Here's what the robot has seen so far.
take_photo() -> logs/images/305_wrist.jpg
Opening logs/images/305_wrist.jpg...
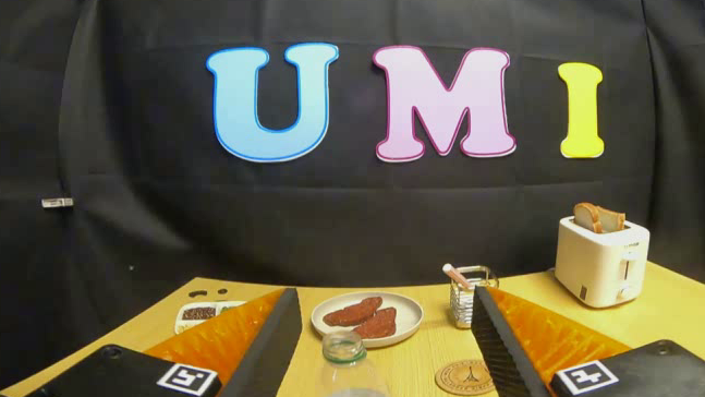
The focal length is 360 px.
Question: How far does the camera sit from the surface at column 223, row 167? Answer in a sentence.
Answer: From the look of it, the surface at column 223, row 167 is 0.812 m from the camera.

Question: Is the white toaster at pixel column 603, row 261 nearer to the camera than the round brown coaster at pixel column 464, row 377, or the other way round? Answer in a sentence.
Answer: Between the round brown coaster at pixel column 464, row 377 and the white toaster at pixel column 603, row 261, the one more in the foreground is the round brown coaster.

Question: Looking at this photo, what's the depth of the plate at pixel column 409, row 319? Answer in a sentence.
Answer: The z-distance from the camera to the plate at pixel column 409, row 319 is 0.586 m.

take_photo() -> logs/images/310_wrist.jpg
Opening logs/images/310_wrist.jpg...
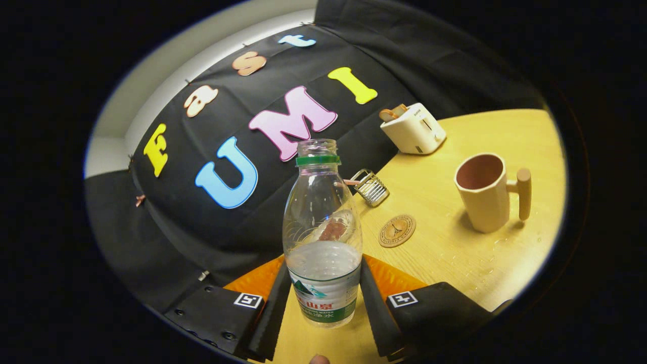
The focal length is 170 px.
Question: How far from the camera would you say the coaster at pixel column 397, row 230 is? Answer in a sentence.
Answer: From the viewpoint of this photo, the coaster at pixel column 397, row 230 is 0.311 m away.

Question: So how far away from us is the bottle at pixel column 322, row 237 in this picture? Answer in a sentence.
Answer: From the viewpoint of this photo, the bottle at pixel column 322, row 237 is 0.097 m away.

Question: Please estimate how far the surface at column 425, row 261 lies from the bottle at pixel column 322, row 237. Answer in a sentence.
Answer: The vector from the surface at column 425, row 261 to the bottle at pixel column 322, row 237 has a length of 0.207 m.

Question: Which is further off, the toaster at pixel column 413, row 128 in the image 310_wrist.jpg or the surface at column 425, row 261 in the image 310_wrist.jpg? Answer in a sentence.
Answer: Of the toaster at pixel column 413, row 128 in the image 310_wrist.jpg and the surface at column 425, row 261 in the image 310_wrist.jpg, the one with the larger depth is the toaster at pixel column 413, row 128 in the image 310_wrist.jpg.

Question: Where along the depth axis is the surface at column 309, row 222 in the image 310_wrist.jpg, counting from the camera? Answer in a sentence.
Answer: The picture puts the surface at column 309, row 222 in the image 310_wrist.jpg at a depth of 0.098 m.

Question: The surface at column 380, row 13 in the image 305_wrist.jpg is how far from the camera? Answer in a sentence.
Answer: From the lens, the surface at column 380, row 13 in the image 305_wrist.jpg is about 0.755 m away.

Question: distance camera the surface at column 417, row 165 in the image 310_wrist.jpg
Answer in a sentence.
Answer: Relative to the camera, the surface at column 417, row 165 in the image 310_wrist.jpg sits at a depth of 0.491 m.

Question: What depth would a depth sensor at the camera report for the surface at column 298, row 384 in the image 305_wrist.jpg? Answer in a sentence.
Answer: Measured from the camera, the surface at column 298, row 384 in the image 305_wrist.jpg is 0.407 m away.

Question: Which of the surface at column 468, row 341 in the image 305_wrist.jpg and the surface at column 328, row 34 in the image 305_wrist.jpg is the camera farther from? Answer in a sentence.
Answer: Between the surface at column 468, row 341 in the image 305_wrist.jpg and the surface at column 328, row 34 in the image 305_wrist.jpg, the object deeper in the scene is the surface at column 328, row 34 in the image 305_wrist.jpg.

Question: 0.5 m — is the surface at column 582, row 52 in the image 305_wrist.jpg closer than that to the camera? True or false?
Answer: False.

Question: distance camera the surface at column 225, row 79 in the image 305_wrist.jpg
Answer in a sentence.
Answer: The depth at the surface at column 225, row 79 in the image 305_wrist.jpg is 0.770 m.

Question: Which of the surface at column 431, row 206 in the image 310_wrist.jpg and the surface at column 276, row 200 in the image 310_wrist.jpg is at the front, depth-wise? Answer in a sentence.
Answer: When the surface at column 431, row 206 in the image 310_wrist.jpg and the surface at column 276, row 200 in the image 310_wrist.jpg are compared by distance to the camera, the closer is the surface at column 431, row 206 in the image 310_wrist.jpg.

